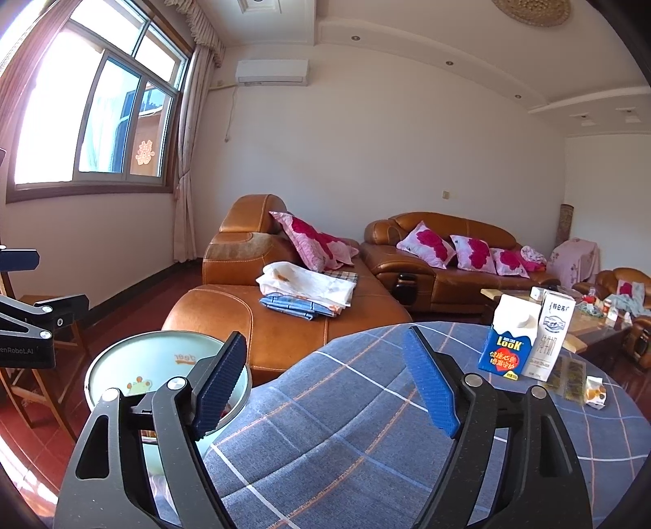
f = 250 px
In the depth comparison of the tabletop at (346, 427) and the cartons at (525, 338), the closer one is the tabletop.
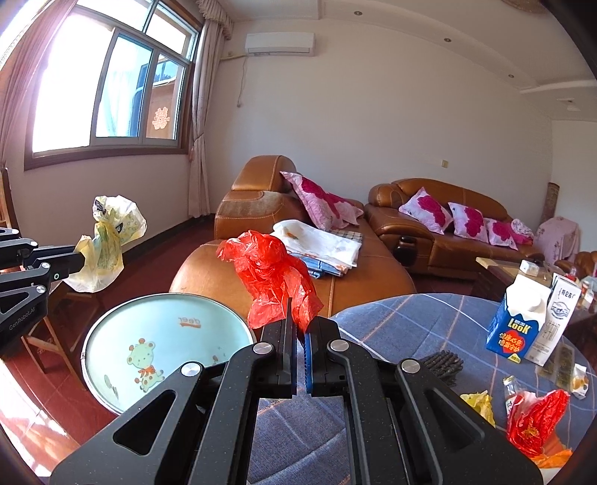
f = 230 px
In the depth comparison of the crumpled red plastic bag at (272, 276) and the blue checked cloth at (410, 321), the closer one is the crumpled red plastic bag.
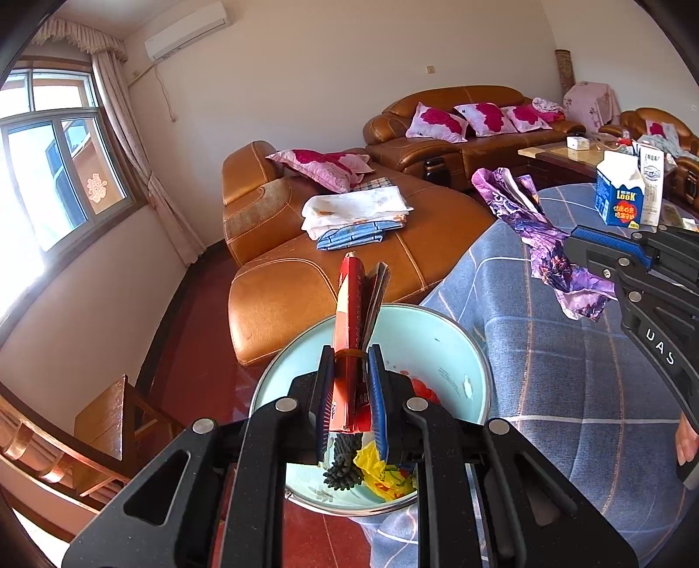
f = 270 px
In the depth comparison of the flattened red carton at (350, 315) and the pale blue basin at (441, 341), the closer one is the flattened red carton.
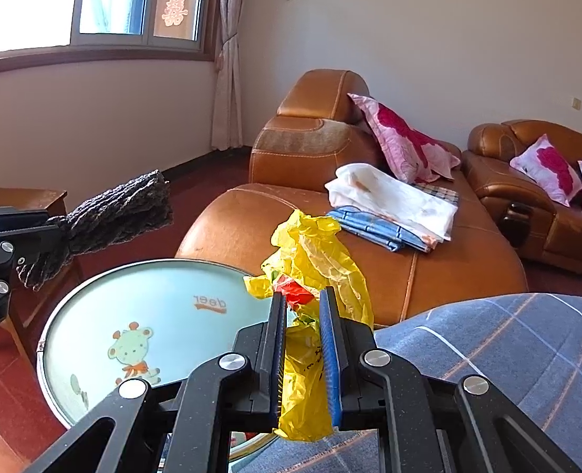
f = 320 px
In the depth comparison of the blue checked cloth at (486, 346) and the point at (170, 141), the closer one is the blue checked cloth at (486, 346).
